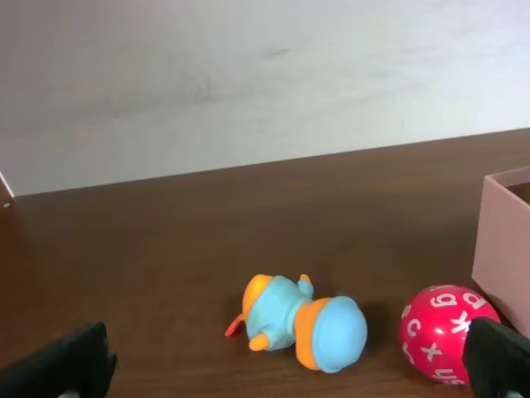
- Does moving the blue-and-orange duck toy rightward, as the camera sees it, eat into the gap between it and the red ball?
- Yes
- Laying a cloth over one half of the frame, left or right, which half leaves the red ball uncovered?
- Left
